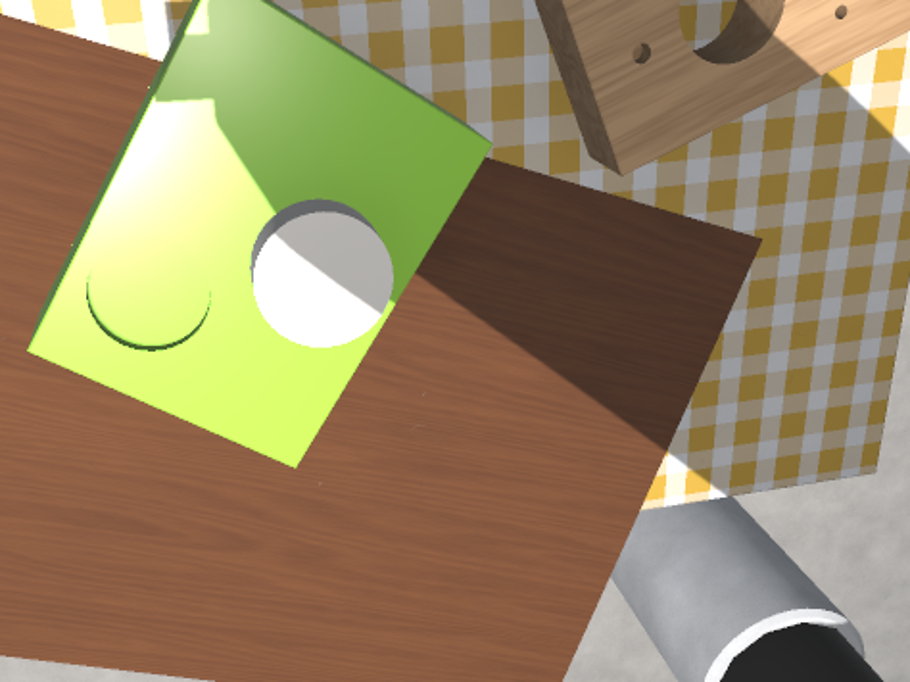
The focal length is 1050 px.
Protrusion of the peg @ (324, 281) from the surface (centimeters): 1.7
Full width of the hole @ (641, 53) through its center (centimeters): 0.7
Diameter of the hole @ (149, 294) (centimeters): 4.1
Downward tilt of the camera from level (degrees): 64
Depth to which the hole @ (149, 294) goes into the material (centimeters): 0.5
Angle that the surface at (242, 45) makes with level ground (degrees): 0
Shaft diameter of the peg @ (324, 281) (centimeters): 4.7
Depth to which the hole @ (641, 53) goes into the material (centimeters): 0.8
